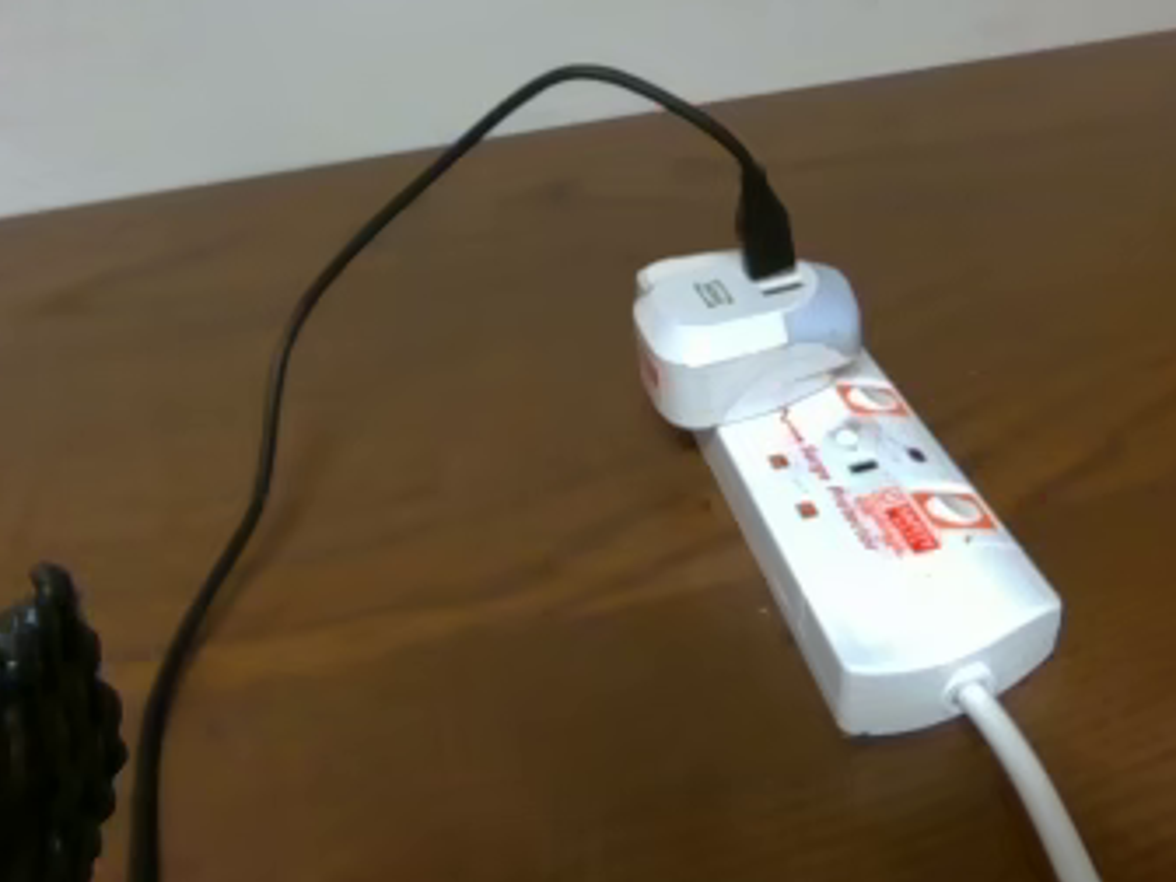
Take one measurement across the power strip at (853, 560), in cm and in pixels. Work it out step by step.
Physical span ~ 6.2 cm
Endpoints: (778, 598), (978, 498)
Apparent span = sqrt((978 - 778)**2 + (598 - 498)**2) = 224 px
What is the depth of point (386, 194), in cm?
57.8
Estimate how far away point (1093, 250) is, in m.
0.476
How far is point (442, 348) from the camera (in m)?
0.449
